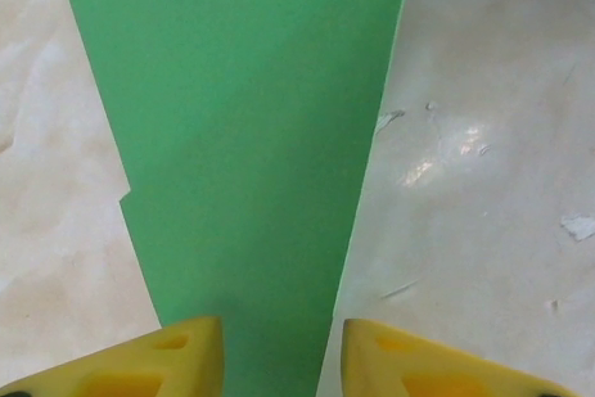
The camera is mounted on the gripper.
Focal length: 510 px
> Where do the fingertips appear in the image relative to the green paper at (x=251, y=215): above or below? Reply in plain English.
In the image, the fingertips are below the green paper at (x=251, y=215).
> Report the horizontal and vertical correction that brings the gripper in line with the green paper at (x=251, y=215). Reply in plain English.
7 millimeters left and 10 millimeters up, roughly.
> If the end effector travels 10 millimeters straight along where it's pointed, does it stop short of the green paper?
yep
